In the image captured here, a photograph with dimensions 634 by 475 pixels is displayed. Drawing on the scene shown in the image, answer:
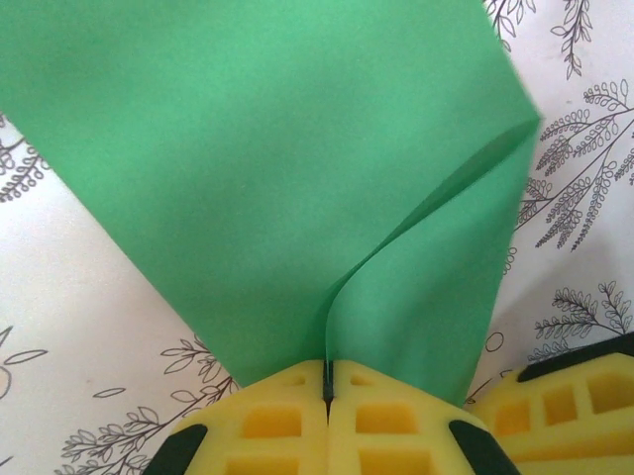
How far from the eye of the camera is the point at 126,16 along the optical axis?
2.78 inches

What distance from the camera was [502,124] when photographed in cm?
9.9

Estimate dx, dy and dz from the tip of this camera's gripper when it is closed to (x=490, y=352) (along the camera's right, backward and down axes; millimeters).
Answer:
(47, -17, -1)

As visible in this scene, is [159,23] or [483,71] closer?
[159,23]

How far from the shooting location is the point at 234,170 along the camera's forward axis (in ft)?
0.265

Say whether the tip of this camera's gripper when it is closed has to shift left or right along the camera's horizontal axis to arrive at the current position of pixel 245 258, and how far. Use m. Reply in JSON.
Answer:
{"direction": "left", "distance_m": 0.018}

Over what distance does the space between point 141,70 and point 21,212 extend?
0.034 m

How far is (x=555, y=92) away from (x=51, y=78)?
0.117m

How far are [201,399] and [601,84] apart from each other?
0.439 ft

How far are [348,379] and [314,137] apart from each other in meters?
0.052

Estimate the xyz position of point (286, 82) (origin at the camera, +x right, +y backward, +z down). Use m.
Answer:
(-0.007, -0.081, -0.033)

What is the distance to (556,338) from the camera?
118 mm

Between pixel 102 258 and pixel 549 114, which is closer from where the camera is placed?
pixel 102 258

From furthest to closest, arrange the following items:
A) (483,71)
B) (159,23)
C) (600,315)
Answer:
(600,315) > (483,71) > (159,23)

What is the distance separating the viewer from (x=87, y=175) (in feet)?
0.239

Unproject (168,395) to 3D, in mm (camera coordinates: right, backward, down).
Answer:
(-33, -84, 35)

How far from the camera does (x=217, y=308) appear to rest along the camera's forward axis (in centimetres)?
8.4

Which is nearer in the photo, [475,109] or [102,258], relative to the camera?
[102,258]

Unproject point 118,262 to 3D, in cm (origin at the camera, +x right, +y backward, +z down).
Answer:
(-4.0, -7.7, 0.5)

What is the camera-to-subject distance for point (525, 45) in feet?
0.320

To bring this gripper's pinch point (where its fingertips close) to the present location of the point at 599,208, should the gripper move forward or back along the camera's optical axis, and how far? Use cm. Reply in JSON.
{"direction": "forward", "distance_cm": 2.1}

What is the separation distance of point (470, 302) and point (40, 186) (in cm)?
10.1

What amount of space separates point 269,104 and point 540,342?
0.104 m

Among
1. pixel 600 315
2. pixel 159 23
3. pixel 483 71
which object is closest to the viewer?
pixel 159 23

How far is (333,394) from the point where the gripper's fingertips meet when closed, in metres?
0.021

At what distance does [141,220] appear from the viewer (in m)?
0.077

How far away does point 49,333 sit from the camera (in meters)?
0.075
